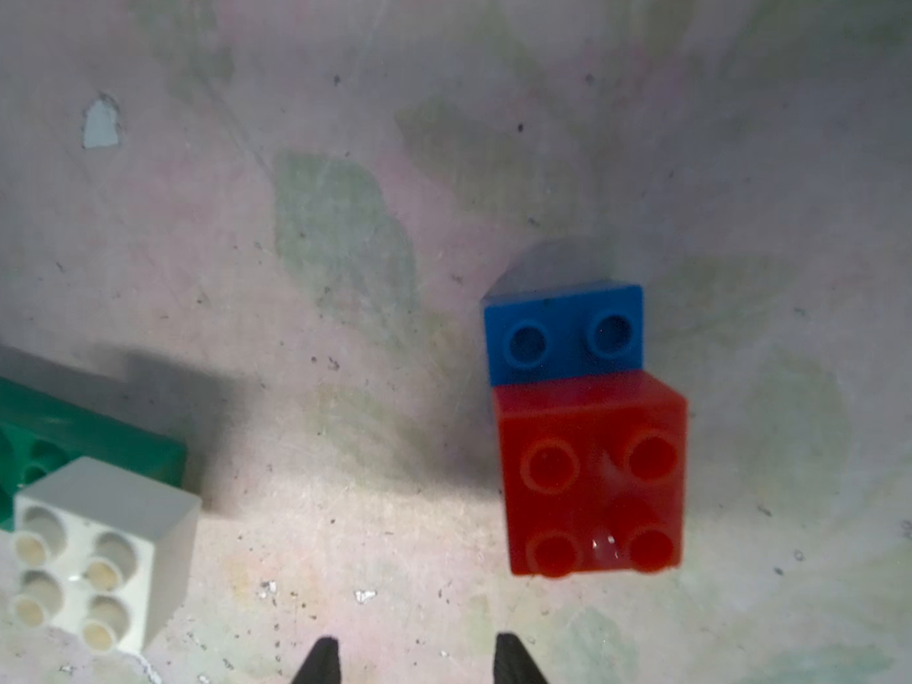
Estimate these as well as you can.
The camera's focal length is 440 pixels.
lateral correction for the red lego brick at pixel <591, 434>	Right
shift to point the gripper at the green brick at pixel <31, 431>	Left by 95 millimeters, up by 31 millimeters
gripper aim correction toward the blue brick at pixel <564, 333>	Right by 32 millimeters, up by 58 millimeters
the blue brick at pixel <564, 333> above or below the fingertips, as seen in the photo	Above
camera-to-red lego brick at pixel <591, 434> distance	77 millimeters
